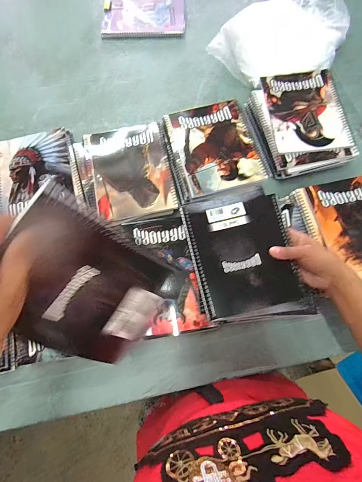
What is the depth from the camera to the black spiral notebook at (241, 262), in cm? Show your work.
Opposite edges: (232, 189), (264, 317)
Real size parallel to the image plane: about 21.8 cm
Size in pixels = sqrt((264 - 232)^2 + (317 - 189)^2) = 132 px
Focal length: about 280 px
Depth = focal length * real size / size in pixels = 280 * 21.8 / 132 = 46.2 cm
